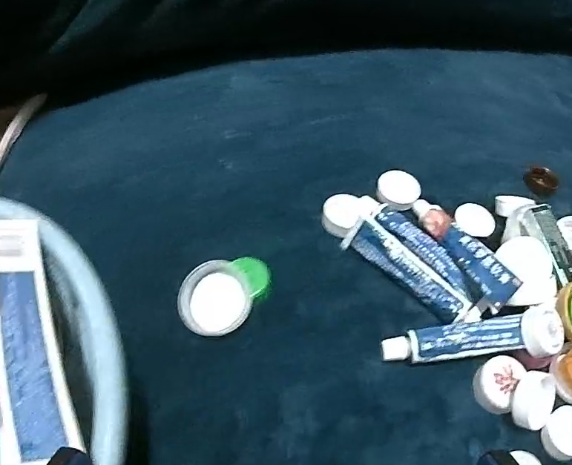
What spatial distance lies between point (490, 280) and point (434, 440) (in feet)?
0.342

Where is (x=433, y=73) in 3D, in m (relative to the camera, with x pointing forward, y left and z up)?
(0.469, -0.160, 0.183)

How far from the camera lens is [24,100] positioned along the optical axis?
423 millimetres

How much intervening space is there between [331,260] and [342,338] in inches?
2.22

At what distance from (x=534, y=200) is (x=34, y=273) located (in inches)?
14.39

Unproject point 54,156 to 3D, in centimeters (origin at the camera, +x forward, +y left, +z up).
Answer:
(36.6, 20.3, 7.6)

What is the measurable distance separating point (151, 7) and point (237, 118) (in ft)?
0.461

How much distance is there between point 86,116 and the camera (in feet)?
1.329

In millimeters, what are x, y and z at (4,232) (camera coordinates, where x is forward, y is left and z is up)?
(186, 132, 6)

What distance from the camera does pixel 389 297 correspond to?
0.906ft

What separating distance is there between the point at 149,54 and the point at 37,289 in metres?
0.323

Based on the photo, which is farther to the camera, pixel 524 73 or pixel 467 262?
pixel 524 73

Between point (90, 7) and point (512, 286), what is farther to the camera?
point (90, 7)

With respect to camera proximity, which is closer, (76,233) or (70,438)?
(70,438)

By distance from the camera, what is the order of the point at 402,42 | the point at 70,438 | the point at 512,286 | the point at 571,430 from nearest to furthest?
the point at 70,438 → the point at 571,430 → the point at 512,286 → the point at 402,42

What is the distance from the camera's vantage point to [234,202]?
0.325 m

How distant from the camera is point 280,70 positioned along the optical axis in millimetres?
453

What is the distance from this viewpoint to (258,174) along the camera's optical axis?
0.346 meters

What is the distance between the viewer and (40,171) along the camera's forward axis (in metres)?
0.352

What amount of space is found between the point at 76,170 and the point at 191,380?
0.705 feet

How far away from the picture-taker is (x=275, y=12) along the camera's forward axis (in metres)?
0.428

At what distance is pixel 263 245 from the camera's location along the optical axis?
30.0 centimetres

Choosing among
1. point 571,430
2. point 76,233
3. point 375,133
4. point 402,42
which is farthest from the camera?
point 402,42
